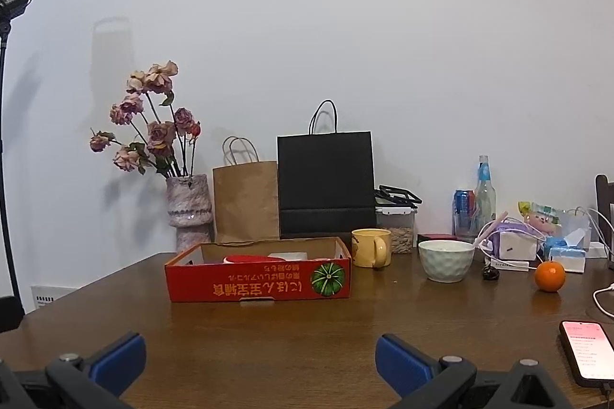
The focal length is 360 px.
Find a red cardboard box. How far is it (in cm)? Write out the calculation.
Location: (259, 282)
Edges: (164, 271), (352, 267)
Apparent span = √((352 − 164)² + (271 − 267)²) = 188 px
True span ≈ 32.7 cm
Distance from the camera = focal length × true span / apparent span = 360 × 32.7 / 188 = 62.6 cm
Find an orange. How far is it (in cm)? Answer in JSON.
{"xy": [549, 277], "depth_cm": 48.7}
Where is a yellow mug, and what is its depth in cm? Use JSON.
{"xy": [371, 247], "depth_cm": 76.9}
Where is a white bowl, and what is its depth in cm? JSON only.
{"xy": [446, 260], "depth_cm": 60.0}
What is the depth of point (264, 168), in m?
0.982
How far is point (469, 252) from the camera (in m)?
0.593
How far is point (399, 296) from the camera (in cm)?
58.4
